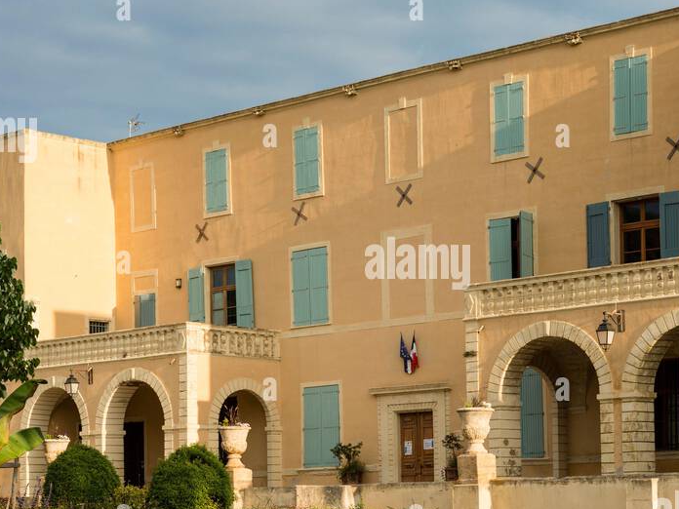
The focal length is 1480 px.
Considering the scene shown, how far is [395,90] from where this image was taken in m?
36.3

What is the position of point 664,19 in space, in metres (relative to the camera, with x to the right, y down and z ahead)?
(6.96, -5.04, 31.44)

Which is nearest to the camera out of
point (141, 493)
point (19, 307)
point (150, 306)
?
point (141, 493)

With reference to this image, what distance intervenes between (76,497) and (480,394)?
8.64 metres

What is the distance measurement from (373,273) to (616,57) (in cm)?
809

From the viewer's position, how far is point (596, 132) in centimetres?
3249

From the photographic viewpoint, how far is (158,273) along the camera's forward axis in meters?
41.2

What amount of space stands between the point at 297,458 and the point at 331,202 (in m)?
6.51

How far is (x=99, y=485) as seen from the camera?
92.6ft

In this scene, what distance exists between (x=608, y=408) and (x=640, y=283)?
8.36 feet

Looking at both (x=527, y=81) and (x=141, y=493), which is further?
(x=527, y=81)

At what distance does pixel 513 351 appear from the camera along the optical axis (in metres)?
30.5

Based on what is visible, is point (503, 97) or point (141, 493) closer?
point (141, 493)

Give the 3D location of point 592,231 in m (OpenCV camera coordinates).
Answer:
(5.53, -0.51, 32.07)

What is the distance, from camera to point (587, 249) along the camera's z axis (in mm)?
32127

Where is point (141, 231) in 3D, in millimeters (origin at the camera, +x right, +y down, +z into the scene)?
(-5528, -636, 41777)

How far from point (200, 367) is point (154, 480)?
9344 millimetres

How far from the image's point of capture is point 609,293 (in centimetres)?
2922

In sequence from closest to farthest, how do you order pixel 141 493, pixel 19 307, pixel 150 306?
pixel 141 493
pixel 19 307
pixel 150 306

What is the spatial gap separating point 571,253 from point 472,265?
106 inches

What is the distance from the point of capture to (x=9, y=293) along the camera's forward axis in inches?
1330

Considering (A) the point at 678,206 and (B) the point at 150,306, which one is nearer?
(A) the point at 678,206

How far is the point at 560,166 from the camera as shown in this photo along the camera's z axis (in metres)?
33.1
